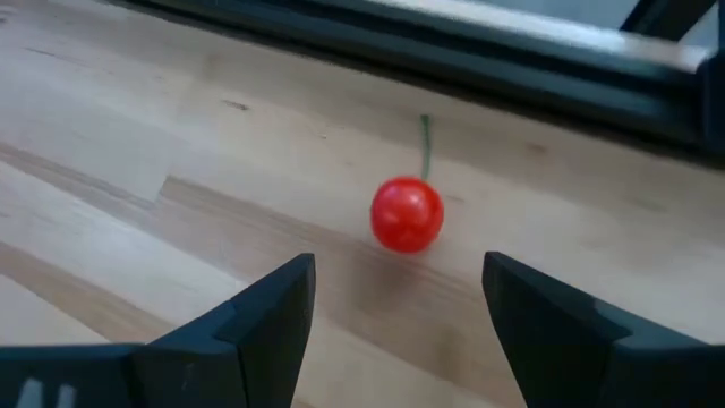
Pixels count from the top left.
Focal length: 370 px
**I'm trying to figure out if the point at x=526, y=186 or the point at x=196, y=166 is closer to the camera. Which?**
The point at x=526, y=186

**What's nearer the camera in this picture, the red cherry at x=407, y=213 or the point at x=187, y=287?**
The red cherry at x=407, y=213

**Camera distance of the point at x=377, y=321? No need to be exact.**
13 cm

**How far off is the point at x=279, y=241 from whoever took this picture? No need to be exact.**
14 cm

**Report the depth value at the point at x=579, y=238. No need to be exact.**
12 cm

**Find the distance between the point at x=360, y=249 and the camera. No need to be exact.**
14 cm

